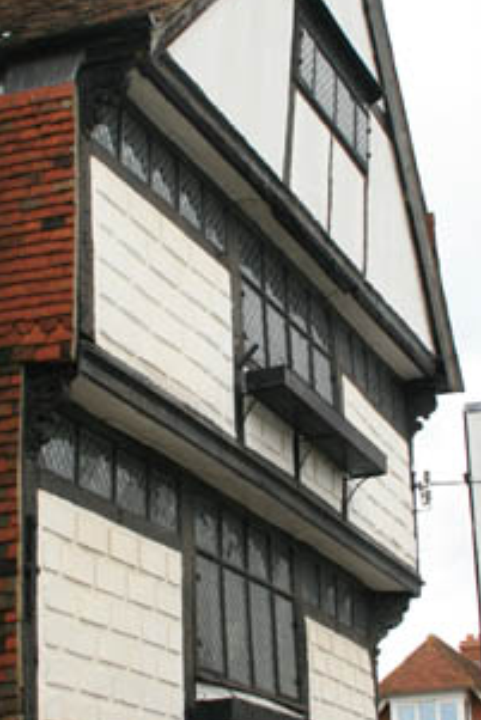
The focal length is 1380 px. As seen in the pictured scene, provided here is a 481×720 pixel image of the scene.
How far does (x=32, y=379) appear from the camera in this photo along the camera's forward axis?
9189mm

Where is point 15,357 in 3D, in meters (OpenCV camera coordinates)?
(-1.50, -0.02, 9.16)

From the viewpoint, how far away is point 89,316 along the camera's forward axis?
9390 mm

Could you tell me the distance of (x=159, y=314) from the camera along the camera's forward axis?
10442 millimetres

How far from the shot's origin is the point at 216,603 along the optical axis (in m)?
11.3

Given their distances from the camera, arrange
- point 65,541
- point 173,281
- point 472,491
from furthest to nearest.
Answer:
point 472,491, point 173,281, point 65,541

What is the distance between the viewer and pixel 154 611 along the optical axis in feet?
33.1

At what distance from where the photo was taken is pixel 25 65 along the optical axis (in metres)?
10.2

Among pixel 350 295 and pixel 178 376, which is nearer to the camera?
pixel 178 376

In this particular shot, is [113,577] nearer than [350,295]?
Yes

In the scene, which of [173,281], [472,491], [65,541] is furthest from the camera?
[472,491]

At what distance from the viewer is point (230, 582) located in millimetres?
11692

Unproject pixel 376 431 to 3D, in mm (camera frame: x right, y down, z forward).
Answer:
(1514, 797, 15340)

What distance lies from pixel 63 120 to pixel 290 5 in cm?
463

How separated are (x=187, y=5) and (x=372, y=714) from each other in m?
7.91

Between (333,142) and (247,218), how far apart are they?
2.12 meters

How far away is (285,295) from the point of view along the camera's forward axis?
43.9ft

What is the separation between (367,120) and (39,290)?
721 cm

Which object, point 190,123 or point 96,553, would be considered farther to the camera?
point 190,123

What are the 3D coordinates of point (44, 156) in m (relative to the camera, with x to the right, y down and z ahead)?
(-1.37, -1.42, 9.64)

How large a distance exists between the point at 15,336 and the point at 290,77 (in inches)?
207

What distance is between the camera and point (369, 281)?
15.0 metres

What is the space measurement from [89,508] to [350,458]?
471 centimetres
